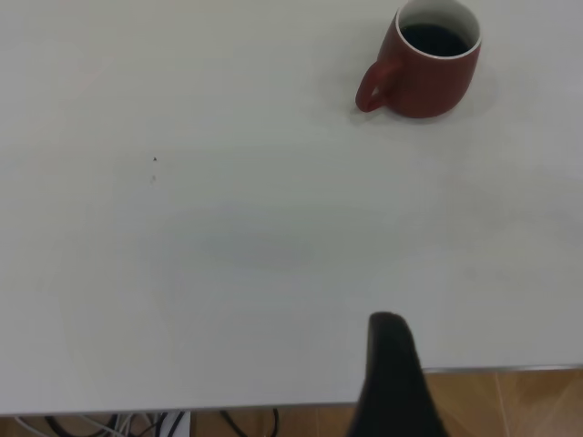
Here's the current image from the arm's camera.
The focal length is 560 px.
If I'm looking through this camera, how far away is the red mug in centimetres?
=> around 51.5cm
